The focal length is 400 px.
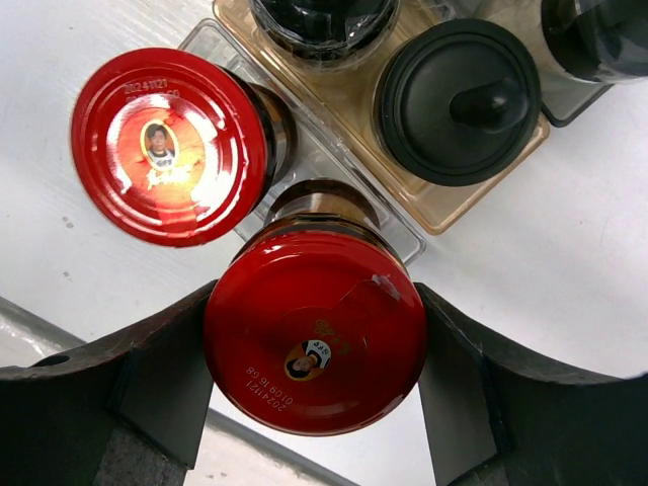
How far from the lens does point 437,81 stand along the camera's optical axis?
14.1cm

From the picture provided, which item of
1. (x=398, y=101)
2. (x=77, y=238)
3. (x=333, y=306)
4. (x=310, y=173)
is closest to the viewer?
(x=333, y=306)

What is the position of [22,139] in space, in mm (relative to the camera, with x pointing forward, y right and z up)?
(262, -206, 68)

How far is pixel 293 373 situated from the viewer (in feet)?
0.37

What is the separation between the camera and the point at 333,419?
0.12 metres

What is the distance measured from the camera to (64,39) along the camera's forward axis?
243 millimetres

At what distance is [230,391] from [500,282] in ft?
0.78

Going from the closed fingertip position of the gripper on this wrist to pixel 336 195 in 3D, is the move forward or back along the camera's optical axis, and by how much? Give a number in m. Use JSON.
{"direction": "forward", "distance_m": 0.037}

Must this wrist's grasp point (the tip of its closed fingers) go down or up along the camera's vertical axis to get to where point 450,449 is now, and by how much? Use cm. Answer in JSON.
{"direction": "down", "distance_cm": 2.8}

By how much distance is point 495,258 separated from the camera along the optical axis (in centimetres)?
28.8

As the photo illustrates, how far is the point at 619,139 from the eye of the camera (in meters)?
0.26

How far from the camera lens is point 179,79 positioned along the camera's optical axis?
121 mm

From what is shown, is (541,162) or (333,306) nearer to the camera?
(333,306)

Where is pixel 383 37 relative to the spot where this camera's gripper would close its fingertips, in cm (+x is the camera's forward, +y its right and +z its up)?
(0.2, 2.5, 9.6)

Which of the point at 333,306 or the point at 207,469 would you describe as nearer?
the point at 333,306

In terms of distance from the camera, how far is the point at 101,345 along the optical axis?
87 mm

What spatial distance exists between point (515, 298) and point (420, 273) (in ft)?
0.25

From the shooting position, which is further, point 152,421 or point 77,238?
point 77,238

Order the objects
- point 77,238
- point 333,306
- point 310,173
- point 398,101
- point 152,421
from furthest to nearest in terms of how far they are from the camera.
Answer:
point 77,238 > point 310,173 > point 398,101 > point 333,306 > point 152,421

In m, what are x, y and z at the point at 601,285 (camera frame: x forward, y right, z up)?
(0.294, 0.201, -0.033)

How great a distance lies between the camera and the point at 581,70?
0.507 feet

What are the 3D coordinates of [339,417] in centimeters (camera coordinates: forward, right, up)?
(11.8, 0.2, -5.2)

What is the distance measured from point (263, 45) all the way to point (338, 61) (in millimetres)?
53

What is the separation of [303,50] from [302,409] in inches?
4.76

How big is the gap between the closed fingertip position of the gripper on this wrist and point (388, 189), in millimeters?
83

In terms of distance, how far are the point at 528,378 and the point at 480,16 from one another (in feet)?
0.78

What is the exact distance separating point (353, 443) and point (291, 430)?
9.85 inches
